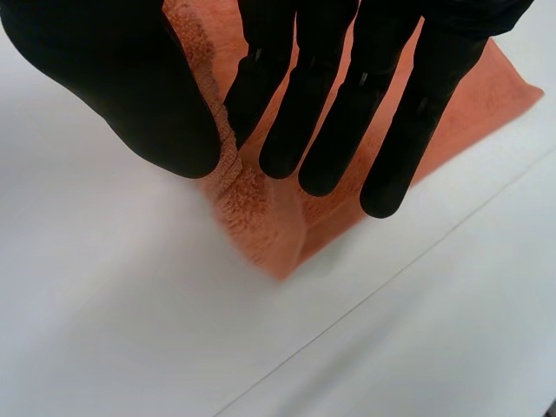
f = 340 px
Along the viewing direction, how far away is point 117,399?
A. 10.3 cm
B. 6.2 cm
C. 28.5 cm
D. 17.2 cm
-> D.
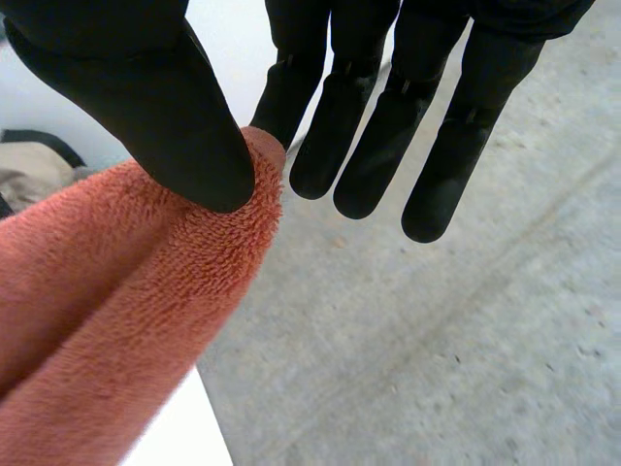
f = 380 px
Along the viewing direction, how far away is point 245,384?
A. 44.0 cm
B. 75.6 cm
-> B.
